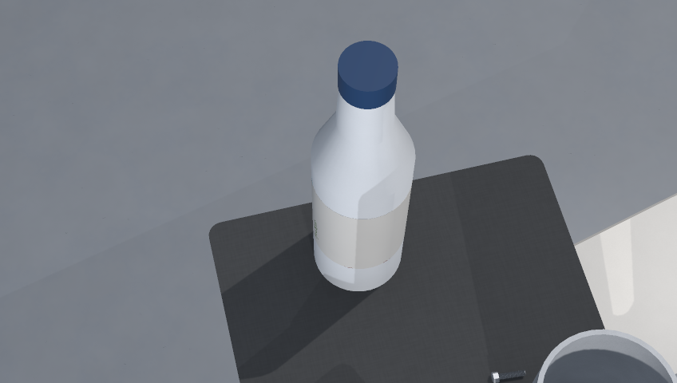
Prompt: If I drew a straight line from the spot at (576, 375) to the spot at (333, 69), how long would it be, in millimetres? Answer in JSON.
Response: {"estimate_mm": 907}

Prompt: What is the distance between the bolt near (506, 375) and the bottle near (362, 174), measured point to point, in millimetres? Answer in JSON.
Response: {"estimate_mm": 193}

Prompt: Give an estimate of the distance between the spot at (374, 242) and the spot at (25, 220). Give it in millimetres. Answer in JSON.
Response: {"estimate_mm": 869}

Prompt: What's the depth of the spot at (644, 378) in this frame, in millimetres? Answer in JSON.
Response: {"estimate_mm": 638}

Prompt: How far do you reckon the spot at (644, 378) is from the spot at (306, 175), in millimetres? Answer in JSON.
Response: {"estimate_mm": 858}

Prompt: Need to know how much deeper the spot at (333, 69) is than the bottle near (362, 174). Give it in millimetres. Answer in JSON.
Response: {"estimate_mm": 931}

